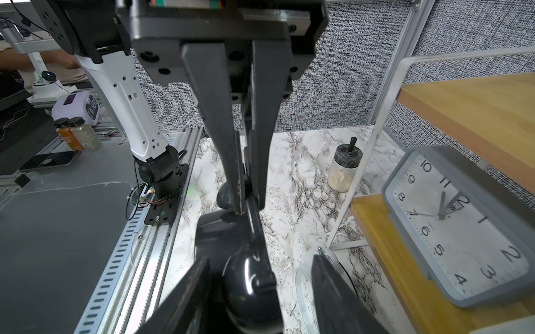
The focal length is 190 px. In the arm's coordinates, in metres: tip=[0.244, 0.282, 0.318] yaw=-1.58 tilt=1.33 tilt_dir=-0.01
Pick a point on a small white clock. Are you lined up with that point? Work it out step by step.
Small white clock: pixel (465, 226)
Spot straight below the gripper: (262, 268)
Error right in the image ≈ 0.208 m
Error up in the image ≈ 0.068 m
Image right, in the arm's axes = (cos(yaw), sin(yaw)) = (cos(-1.58), sin(-1.58)) = (-0.009, -1.000)
Image up, in the arm's axes = (-sin(yaw), cos(yaw)) = (1.000, -0.009)
Move = error right × image right + error up × image up = 0.208 × (-0.009, -1.000) + 0.068 × (1.000, -0.009) = (0.066, -0.209) m
Target = tip + move = (0.244, 0.282) + (0.066, -0.209) = (0.310, 0.073) m
Length of the move = √(0.066² + (-0.209)²) = 0.219 m
Lined up (within 0.02 m)? 0.219 ≥ 0.02, so no
